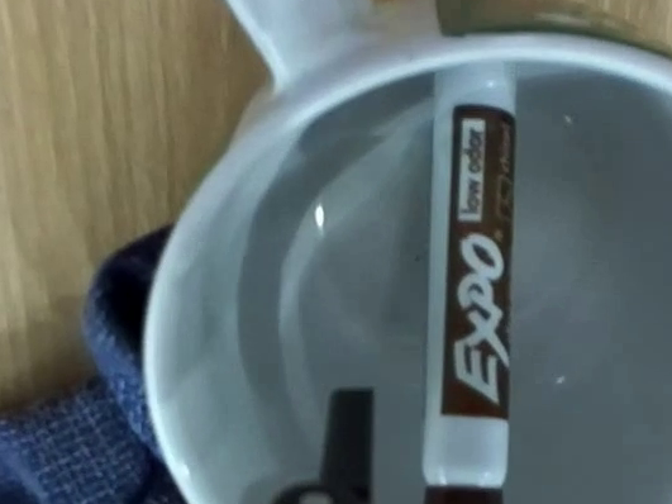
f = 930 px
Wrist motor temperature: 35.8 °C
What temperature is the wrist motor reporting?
35.8 °C
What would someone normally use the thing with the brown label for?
Writing on whiteboards
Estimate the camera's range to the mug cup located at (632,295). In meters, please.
0.204 meters
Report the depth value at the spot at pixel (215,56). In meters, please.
0.222 meters
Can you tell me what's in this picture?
A brown Expo dry-erase marker lies across or inside a white mug-like container on a wood-grain surface, with dark blue fabric beside it and a dark object at the bottom edge.
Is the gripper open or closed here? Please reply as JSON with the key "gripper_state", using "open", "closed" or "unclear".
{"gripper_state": "unclear"}
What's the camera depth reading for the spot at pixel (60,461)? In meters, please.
0.239 meters
